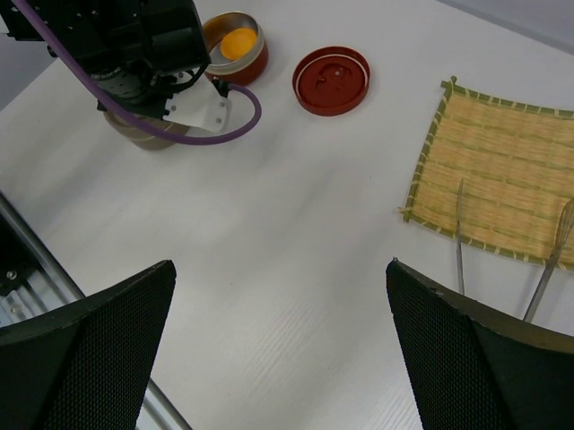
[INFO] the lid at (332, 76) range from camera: 21.2 in
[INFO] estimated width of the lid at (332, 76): 4.6 in
